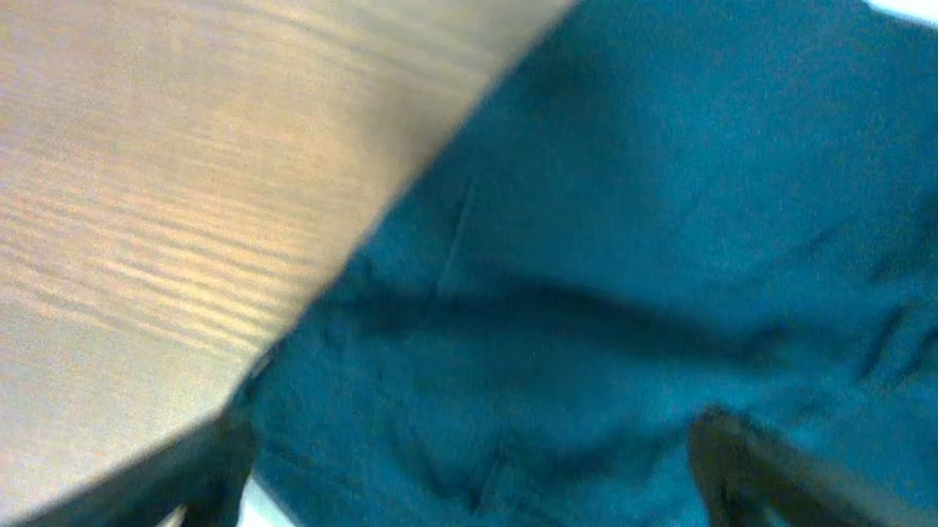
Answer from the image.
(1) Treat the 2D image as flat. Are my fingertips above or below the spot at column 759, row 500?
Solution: The fingertips appear above the spot at column 759, row 500 in the 2D image.
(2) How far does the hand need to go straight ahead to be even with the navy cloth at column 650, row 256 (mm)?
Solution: 204 mm.
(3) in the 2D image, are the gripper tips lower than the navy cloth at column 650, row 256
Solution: Yes.
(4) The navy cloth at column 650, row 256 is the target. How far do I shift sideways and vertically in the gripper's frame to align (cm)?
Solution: The gripper should go 11.3 cm right and 5.7 cm down.
